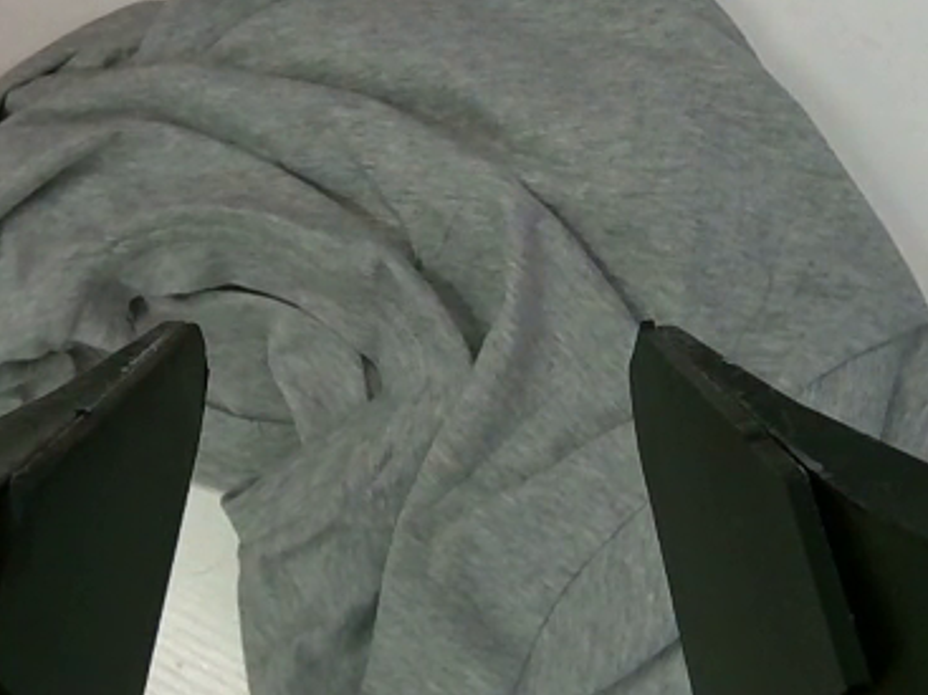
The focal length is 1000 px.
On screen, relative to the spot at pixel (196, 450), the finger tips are higher.
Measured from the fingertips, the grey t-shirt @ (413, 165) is 20.5 cm away.
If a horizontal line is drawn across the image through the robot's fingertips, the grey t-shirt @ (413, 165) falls above it.
